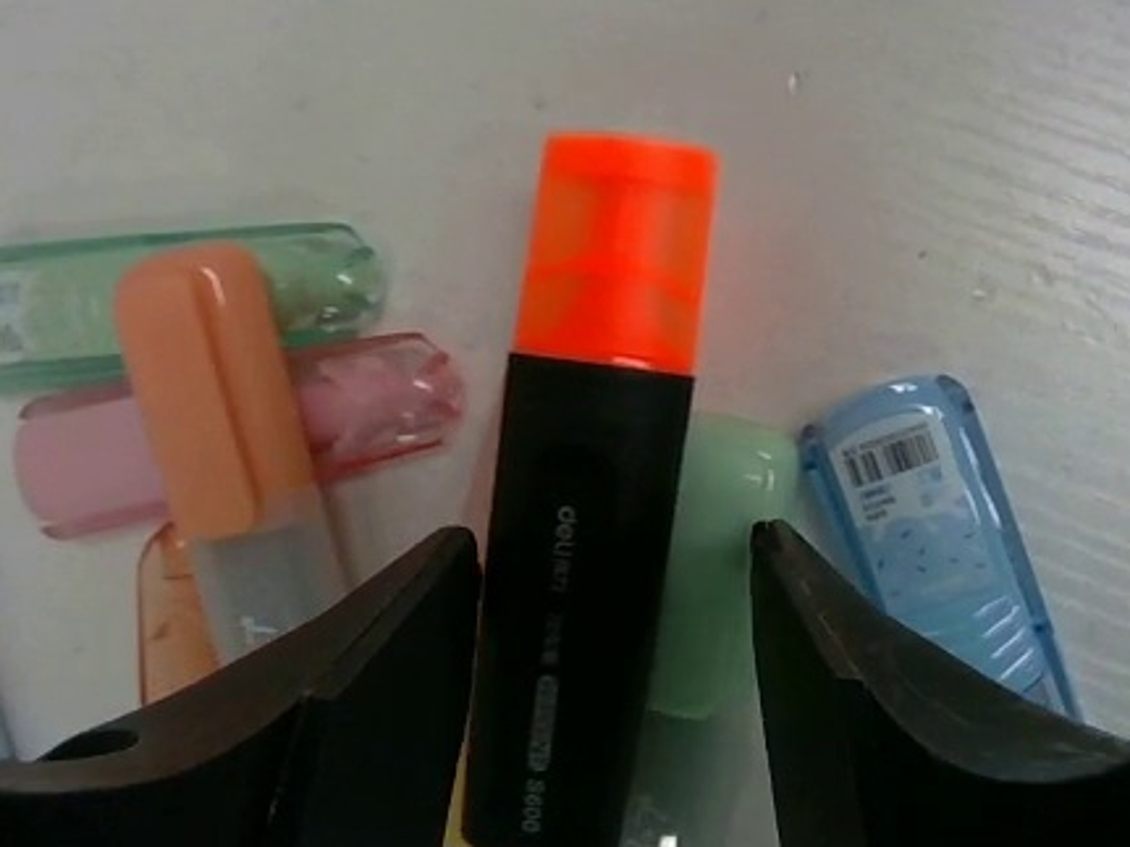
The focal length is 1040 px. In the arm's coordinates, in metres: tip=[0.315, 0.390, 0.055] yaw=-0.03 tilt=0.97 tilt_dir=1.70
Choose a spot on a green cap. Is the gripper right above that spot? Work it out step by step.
Green cap: pixel (740, 465)
Going straight down, the gripper lands at: (613, 548)
Offset right in the image ≈ 0.017 m
Offset up in the image ≈ 0.013 m
Image right, in the arm's axes = (cos(yaw), sin(yaw)) = (cos(-0.03), sin(-0.03)) = (1.000, -0.030)
Image up, in the arm's axes = (-sin(yaw), cos(yaw)) = (0.030, 1.000)
Move = offset right * image right + offset up * image up = 0.017 * (1.000, -0.030) + 0.013 * (0.030, 1.000) = (0.017, 0.012) m
New position = tip + move = (0.315, 0.390) + (0.017, 0.012) = (0.332, 0.402) m
Length of the move = sqrt(0.017^2 + 0.012^2) = 0.021 m
Lined up (within 0.02 m)? 0.021 >= 0.02, so no
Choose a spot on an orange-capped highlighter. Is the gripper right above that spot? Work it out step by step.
Orange-capped highlighter: pixel (192, 308)
Going straight down, the gripper lands at: (613, 548)
Offset right in the image ≈ -0.065 m
Offset up in the image ≈ 0.038 m
Image right, in the arm's axes = (cos(yaw), sin(yaw)) = (cos(-0.03), sin(-0.03)) = (1.000, -0.030)
Image up, in the arm's axes = (-sin(yaw), cos(yaw)) = (0.030, 1.000)
Move = offset right * image right + offset up * image up = -0.065 * (1.000, -0.030) + 0.038 * (0.030, 1.000) = (-0.064, 0.040) m
New position = tip + move = (0.315, 0.390) + (-0.064, 0.040) = (0.251, 0.430) m
Length of the move = sqrt((-0.064)^2 + 0.040^2) = 0.075 m
Lined up (within 0.02 m)? 0.075 >= 0.02, so no
